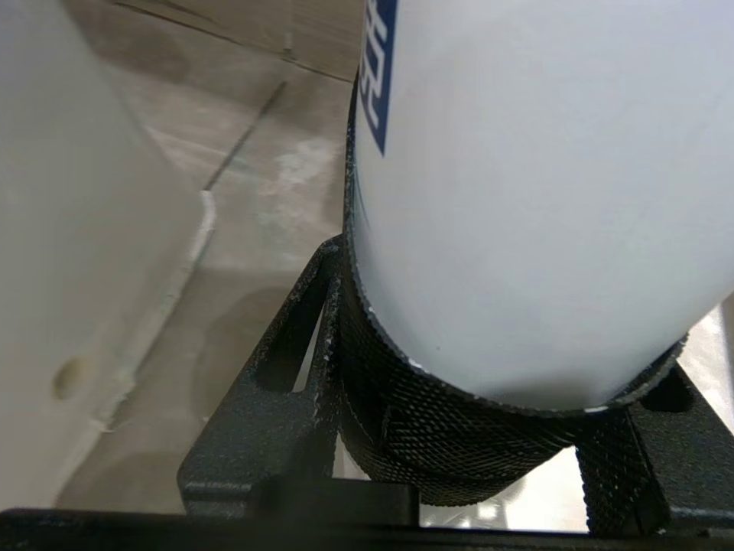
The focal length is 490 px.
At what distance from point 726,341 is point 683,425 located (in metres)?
0.25

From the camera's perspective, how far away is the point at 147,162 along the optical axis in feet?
0.72

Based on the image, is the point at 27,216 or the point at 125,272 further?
the point at 125,272

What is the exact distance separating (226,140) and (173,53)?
3.95 inches

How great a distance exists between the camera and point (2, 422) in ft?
0.55

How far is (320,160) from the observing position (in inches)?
12.99

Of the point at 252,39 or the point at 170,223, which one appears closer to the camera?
the point at 170,223

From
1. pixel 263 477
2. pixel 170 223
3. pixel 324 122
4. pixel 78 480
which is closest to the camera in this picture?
pixel 263 477

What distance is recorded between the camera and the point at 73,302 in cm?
19.1

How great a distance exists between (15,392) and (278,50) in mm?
302

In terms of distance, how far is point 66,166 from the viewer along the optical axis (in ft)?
0.56

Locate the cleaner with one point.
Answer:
(565, 190)

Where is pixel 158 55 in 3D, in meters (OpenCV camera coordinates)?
(-0.151, -0.160, 0.369)

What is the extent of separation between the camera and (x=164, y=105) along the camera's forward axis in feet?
1.12

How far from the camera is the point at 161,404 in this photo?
0.22m

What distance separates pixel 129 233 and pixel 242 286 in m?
0.06

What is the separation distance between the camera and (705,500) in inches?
2.66

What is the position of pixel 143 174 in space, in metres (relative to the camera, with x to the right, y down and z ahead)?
(-0.095, -0.043, 0.217)
